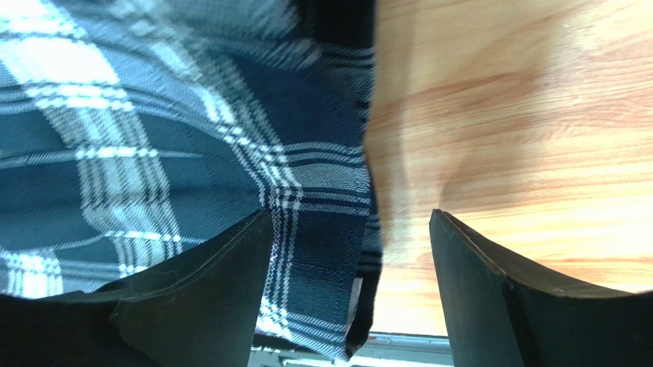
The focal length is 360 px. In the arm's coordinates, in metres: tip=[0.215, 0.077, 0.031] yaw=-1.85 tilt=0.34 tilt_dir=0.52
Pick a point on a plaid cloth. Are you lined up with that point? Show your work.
Plaid cloth: at (186, 81)
Where the gripper would land: (352, 211)
Error right in the image ≈ -0.066 m
Error up in the image ≈ 0.050 m
Image right, in the arm's axes = (cos(yaw), sin(yaw)) = (cos(-1.85), sin(-1.85)) = (-0.276, -0.961)
Image up, in the arm's axes = (-sin(yaw), cos(yaw)) = (0.961, -0.276)
Move = error right × image right + error up × image up = -0.066 × (-0.276, -0.961) + 0.050 × (0.961, -0.276) = (0.066, 0.050) m
New position = tip + move = (0.215, 0.077) + (0.066, 0.050) = (0.281, 0.127) m
Distance to move = √(0.066² + 0.050²) = 0.083 m
Lined up (within 0.02 m)? 0.083 ≥ 0.02, so no
